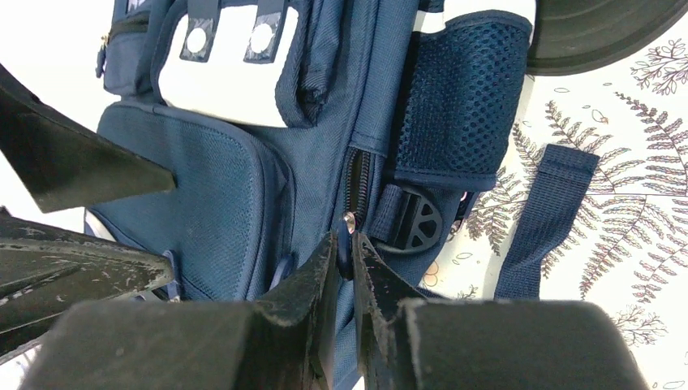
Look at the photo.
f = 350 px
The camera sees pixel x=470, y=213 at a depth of 0.201 m.
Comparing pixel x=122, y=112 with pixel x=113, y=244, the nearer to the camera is pixel x=113, y=244.
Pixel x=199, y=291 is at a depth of 0.192 m.
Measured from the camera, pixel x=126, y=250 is 0.145 m away.
